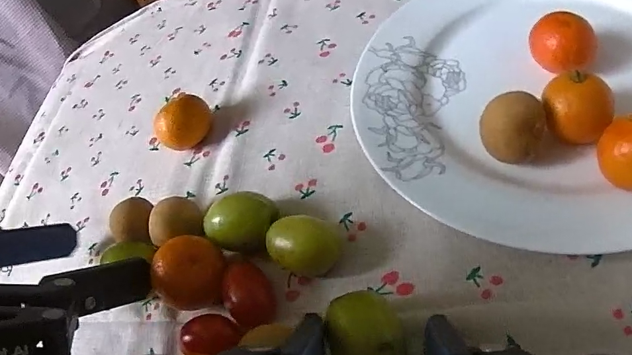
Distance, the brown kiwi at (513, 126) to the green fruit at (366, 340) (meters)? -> around 0.097 meters
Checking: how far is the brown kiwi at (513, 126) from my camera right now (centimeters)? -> around 18.3 centimeters
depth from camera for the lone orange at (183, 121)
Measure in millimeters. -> around 257 millimeters
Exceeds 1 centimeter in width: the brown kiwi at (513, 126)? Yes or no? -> yes
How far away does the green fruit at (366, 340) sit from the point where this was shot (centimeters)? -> around 15.1 centimeters
